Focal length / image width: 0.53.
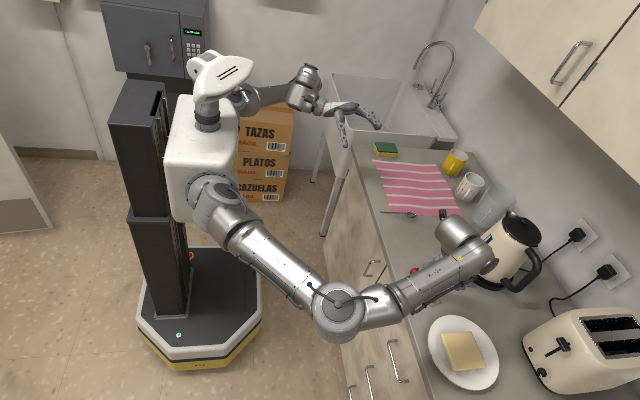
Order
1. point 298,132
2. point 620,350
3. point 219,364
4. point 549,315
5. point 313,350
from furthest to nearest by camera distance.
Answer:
point 298,132
point 313,350
point 219,364
point 549,315
point 620,350

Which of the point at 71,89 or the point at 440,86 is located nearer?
the point at 440,86

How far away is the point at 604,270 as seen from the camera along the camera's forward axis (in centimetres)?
104.4

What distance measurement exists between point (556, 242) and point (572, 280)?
13.7 cm

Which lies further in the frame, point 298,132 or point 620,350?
point 298,132

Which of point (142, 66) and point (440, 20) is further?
point (440, 20)

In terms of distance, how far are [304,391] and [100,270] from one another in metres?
1.22

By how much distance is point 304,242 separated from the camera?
7.266ft

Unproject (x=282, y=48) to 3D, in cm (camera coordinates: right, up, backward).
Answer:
(-21.3, 86.1, -197.5)

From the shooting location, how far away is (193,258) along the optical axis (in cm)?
169.8

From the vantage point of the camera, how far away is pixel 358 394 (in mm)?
1437

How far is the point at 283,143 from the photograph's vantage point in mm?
2012

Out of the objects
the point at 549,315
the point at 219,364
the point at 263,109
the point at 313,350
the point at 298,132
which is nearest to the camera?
the point at 549,315

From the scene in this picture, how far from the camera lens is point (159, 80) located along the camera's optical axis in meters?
1.75

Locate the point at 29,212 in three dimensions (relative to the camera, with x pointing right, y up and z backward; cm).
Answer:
(-151.1, -6.5, -180.6)

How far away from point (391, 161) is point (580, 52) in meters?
0.77

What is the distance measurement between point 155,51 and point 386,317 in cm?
154.3

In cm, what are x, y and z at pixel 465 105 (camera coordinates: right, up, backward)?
(73.5, 47.7, -175.3)

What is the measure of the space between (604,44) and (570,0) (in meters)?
0.17

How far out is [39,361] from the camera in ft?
4.94

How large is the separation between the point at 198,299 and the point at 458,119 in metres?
1.55

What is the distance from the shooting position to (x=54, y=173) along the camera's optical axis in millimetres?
2203

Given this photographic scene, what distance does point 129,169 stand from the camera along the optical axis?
894mm
